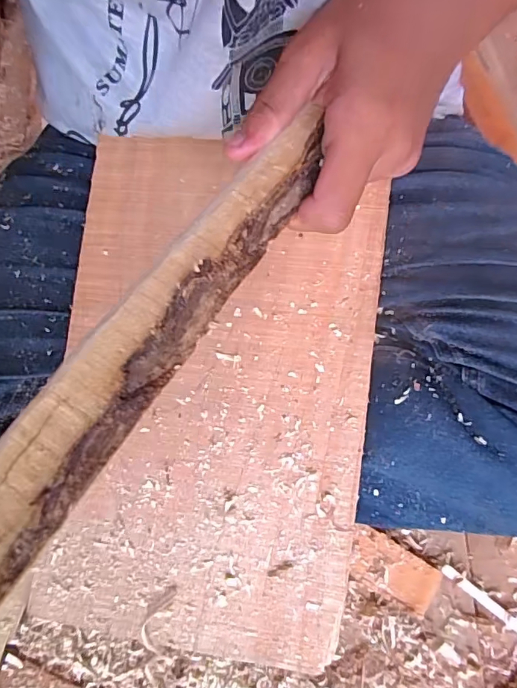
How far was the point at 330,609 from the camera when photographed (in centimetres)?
27.8

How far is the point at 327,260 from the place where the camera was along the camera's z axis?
0.989 ft

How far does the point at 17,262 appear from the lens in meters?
0.336

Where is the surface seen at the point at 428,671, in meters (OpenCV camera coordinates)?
(0.149, 0.288, 0.420)

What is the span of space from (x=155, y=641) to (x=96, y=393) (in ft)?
0.692

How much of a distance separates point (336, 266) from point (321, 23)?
131 millimetres

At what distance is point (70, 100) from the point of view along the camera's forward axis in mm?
343

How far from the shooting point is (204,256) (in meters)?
0.184

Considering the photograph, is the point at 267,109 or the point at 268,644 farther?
the point at 268,644

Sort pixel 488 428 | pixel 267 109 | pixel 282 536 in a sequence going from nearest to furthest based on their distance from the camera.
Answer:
pixel 267 109 < pixel 488 428 < pixel 282 536

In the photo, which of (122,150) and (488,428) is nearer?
(488,428)

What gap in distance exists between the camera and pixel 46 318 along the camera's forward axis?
33.0cm

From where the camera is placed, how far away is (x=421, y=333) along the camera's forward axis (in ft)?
0.960

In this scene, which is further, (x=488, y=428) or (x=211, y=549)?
(x=211, y=549)

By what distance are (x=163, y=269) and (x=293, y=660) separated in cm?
24.0

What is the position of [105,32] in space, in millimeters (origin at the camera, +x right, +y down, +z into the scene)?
(-90, -183, 282)

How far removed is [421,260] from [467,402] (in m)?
0.097

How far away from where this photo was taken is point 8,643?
417mm

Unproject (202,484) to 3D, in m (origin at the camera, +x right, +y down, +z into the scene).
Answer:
(-0.035, 0.087, 0.296)

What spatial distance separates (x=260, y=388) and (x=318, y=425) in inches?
1.65

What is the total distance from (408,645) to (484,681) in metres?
0.068

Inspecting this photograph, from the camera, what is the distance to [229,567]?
0.288 metres

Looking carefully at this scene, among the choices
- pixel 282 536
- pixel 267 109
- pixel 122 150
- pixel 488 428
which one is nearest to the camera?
pixel 267 109
